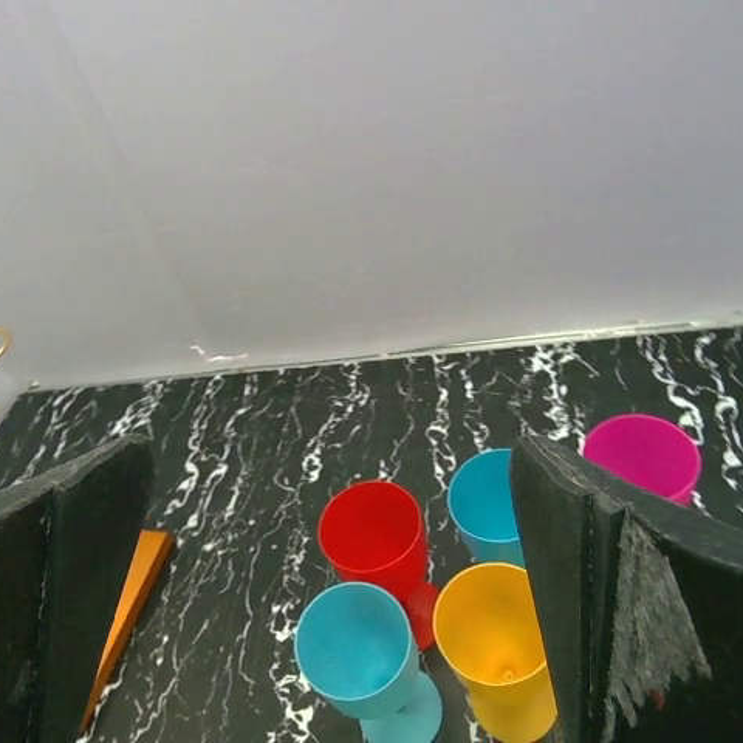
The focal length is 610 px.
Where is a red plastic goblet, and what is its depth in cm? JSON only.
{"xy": [370, 530], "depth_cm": 53.2}
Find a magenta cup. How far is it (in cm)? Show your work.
Pixel: (646, 449)
Edge pixels: (597, 427), (699, 475)
Apparent span = sqrt((699 - 597)**2 + (475 - 427)**2) = 113 px
Physical span ~ 8.1 cm
Distance from the camera = focal length * physical span / apparent span = 610 * 8.1 / 113 = 43.7 cm
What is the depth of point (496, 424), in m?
0.726
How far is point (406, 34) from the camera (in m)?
0.590
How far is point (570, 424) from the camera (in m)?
0.699
